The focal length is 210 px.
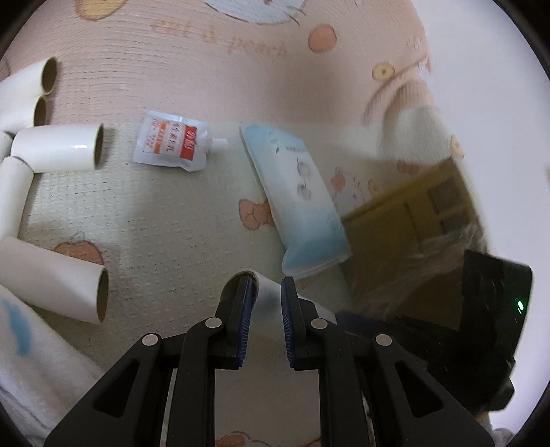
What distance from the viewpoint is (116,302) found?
12.1 cm

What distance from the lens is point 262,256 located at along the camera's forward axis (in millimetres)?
210

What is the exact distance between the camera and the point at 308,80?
0.937 feet

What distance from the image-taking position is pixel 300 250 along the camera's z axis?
20.4 centimetres

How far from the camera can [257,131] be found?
0.24 metres

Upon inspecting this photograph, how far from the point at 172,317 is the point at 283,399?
145mm

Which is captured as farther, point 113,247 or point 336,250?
point 336,250

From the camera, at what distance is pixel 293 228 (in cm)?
20.6

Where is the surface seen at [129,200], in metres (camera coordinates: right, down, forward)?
(-0.124, -0.025, 0.150)

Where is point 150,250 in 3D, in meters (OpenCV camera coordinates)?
(-0.101, 0.017, 0.152)

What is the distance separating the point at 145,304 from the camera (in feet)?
0.45

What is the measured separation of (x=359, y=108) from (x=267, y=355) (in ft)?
1.39

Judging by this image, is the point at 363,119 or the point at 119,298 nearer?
the point at 119,298

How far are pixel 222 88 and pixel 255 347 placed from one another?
30.8 centimetres

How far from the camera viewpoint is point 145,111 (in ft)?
0.58

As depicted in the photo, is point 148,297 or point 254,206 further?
point 254,206

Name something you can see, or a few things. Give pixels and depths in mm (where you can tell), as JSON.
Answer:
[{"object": "mat", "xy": [171, 213], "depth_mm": 171}, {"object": "blue wipes pack", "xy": [303, 199]}, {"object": "small pouch", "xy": [171, 142]}]
